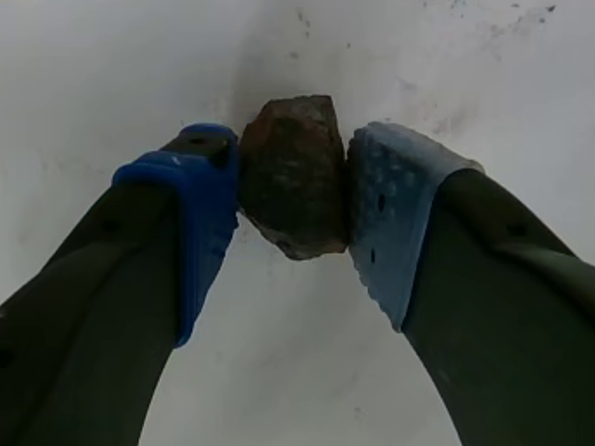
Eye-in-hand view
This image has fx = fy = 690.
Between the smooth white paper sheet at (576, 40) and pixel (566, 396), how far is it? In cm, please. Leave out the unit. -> 6.3
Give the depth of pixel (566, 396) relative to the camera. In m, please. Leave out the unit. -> 0.085
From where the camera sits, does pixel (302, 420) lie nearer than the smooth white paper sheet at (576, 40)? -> no
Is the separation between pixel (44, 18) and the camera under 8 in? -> yes
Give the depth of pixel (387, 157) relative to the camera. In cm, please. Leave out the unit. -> 11.9
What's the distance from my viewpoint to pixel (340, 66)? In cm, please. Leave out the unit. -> 11.7
